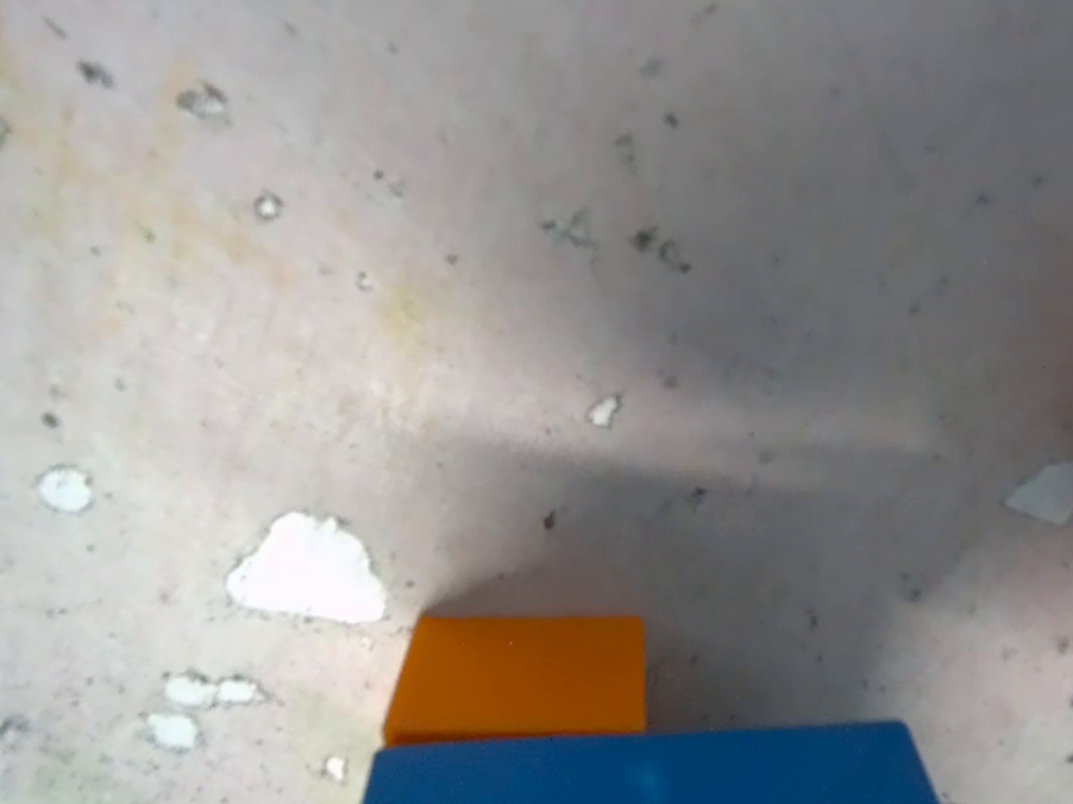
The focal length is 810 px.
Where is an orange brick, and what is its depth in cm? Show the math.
Pixel: (490, 674)
Opposite edges: (398, 681), (644, 677)
Size in the image = sqrt((644 - 398)^2 + (681 - 677)^2) = 246 px
Real size: about 3.2 cm
Distance from the camera = focal length * real size / size in the image = 810 * 3.2 / 246 = 10.5 cm
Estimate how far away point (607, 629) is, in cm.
11.4
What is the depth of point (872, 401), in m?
0.102
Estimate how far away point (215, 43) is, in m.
0.084
